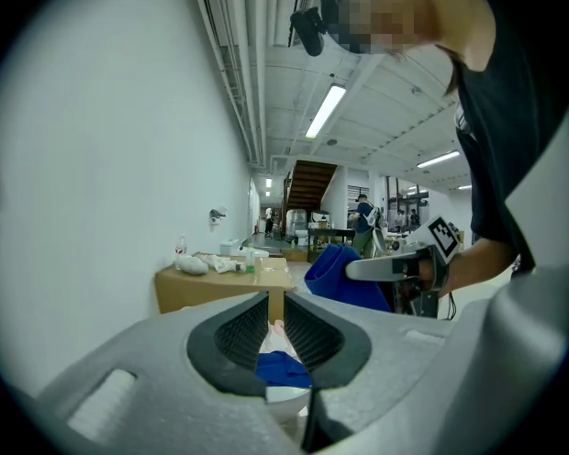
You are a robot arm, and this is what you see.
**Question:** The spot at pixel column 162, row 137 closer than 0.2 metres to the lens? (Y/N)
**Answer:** N

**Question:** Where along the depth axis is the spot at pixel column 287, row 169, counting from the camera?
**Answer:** 4.04 metres

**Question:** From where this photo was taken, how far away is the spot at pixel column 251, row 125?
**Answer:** 1.93 metres

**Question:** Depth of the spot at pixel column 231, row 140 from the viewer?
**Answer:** 2.03 metres

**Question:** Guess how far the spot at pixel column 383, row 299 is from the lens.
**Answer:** 0.17 metres

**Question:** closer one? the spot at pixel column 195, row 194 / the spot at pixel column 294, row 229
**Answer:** the spot at pixel column 195, row 194

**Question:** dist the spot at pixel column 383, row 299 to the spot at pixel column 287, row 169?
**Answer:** 4.30 metres

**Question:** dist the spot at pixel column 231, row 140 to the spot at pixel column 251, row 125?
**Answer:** 0.43 metres

